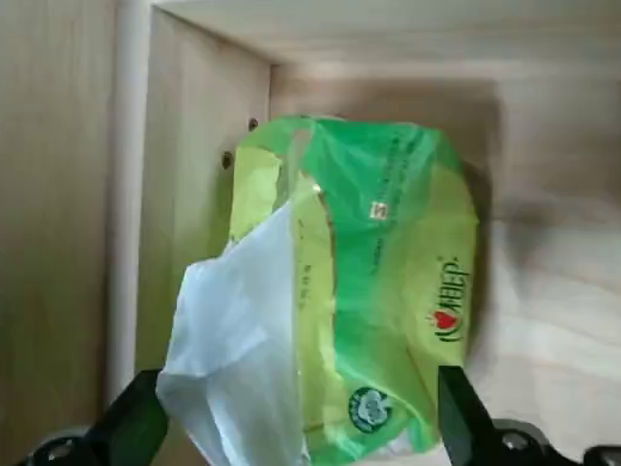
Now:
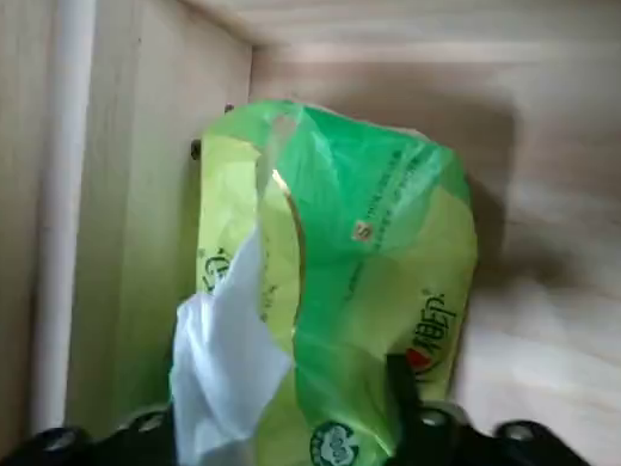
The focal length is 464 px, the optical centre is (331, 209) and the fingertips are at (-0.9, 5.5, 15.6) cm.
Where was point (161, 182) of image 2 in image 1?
[200, 188]
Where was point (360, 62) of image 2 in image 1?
[363, 77]
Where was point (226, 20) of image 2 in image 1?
[250, 48]
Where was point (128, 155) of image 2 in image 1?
[174, 169]
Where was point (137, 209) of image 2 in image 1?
[182, 213]
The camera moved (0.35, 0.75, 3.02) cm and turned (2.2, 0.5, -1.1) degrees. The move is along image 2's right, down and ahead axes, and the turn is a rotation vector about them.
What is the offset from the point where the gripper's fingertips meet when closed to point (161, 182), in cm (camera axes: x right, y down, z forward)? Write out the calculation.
Same point in image 1: (200, 188)
Lens distortion: small
Without the rotation = (200, 188) rotated by (-2.2, -0.5, 1.1) degrees = (196, 203)
Shift in x = 196 - 161 = 35 px
Pixels from centre = 196 - 331 = -135 px
Depth = (focal length * move right - pixels from centre * move ahead) / shift = (464 * 0.35 - (-135) * 3.02) / 35 = (162.4 - (-407.7)) / 35 = 570.1 / 35 = 16.3 cm
Right of the camera = (x - centre x) * depth / focal length = (161 - 331) * 16.3 / 464 = -6.0 cm
Down from the camera = (y - centre y) * depth / focal length = (182 - 209) * 16.3 / 464 = -0.9 cm
From the fingertips = (right, down, depth) - fingertips = (-6.0, -0.9, 16.3) - (-0.9, 5.5, 15.6) = (-5.1, -6.4, 0.7) cm
If I closed now, would that point be between the fingertips? no
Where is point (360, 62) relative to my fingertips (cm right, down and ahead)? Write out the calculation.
Same point in image 1: (363, 77)
Lens distortion: small
Without the rotation = (363, 77) rotated by (-2.2, -0.5, 1.1) degrees = (361, 97)
Shift in y = 97 - 62 = 35 px
Pixels from centre = 97 - 209 = -112 px
Depth = (focal length * move down - pixels from centre * move ahead) / shift = (464 * 0.75 - (-112) * 3.02) / 35 = (348 - (-338.24)) / 35 = 686.24 / 35 = 19.6 cm
Right of the camera = (x - centre x) * depth / focal length = (360 - 331) * 19.6 / 464 = 1.2 cm
Down from the camera = (y - centre y) * depth / focal length = (62 - 209) * 19.6 / 464 = -6.2 cm
From the fingertips = (right, down, depth) - fingertips = (1.2, -6.2, 19.6) - (-0.9, 5.5, 15.6) = (2.1, -11.7, 4.0) cm
If I closed now, would that point be between the fingertips? no
